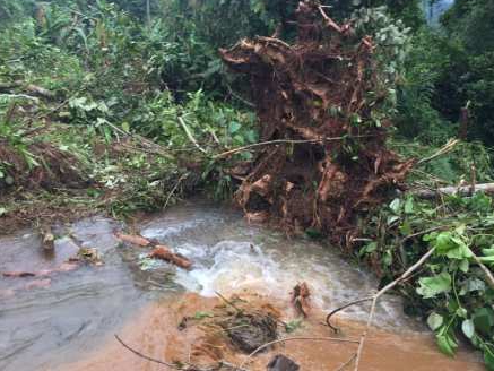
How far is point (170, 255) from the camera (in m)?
4.750
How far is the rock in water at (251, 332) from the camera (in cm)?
365.8
